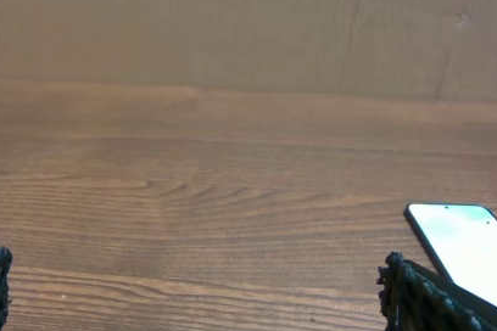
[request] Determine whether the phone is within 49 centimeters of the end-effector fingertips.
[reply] yes
